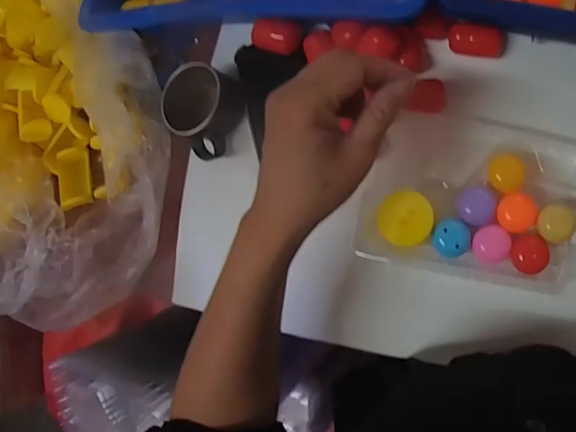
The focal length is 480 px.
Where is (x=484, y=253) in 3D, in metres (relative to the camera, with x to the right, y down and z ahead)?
(0.149, 0.028, 0.344)

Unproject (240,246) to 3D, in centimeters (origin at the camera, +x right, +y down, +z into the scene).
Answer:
(-3.1, 1.8, 30.6)

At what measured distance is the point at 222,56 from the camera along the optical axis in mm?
476

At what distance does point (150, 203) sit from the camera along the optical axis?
477mm

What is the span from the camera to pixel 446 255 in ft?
1.157

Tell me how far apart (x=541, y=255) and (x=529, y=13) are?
0.205 m

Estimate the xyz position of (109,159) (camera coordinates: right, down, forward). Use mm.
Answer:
(-194, -61, 484)

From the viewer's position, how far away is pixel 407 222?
1.149ft

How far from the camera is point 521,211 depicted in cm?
33.5

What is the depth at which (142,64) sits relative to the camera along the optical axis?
46.6 centimetres

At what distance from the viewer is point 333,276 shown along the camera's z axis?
417mm

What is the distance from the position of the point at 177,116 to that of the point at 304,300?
0.208m

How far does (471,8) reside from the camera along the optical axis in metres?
0.344

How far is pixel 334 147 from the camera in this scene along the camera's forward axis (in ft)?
0.857
